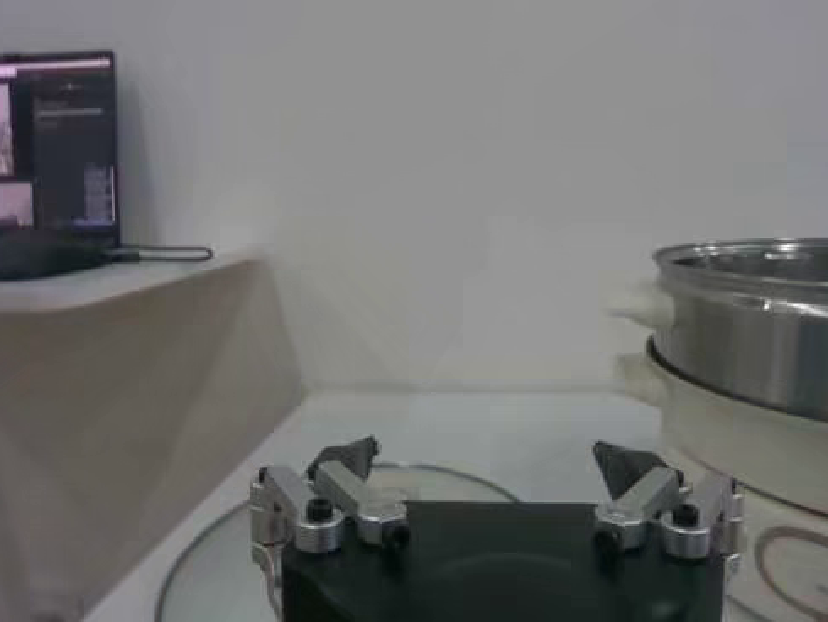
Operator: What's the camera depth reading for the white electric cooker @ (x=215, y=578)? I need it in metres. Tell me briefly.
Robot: About 0.420 m.
